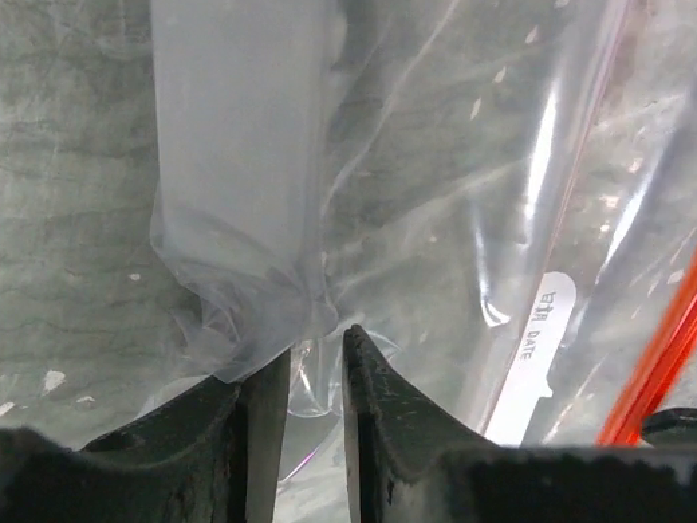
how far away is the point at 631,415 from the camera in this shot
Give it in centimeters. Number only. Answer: 25.6
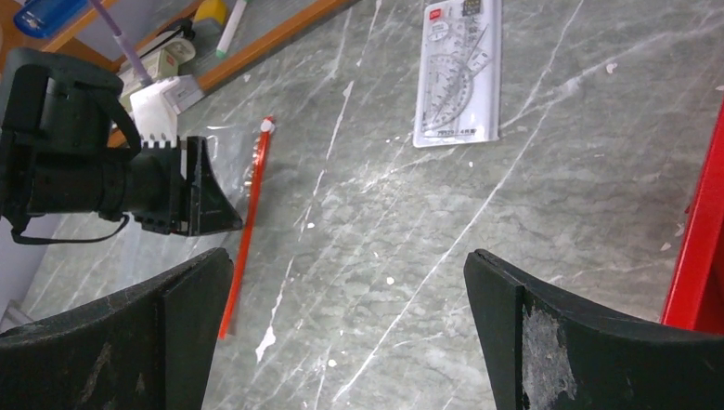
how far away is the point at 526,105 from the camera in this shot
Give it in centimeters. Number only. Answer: 36.6
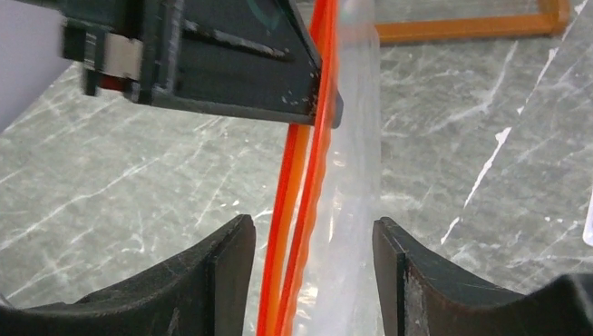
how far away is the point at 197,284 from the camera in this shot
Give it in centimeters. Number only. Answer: 8.6
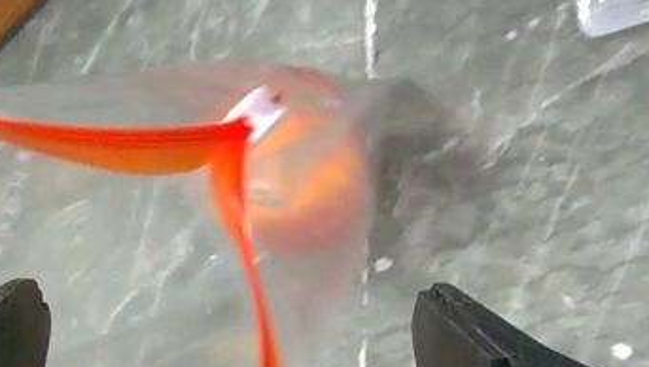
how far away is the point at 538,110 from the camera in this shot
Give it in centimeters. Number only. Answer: 37.2
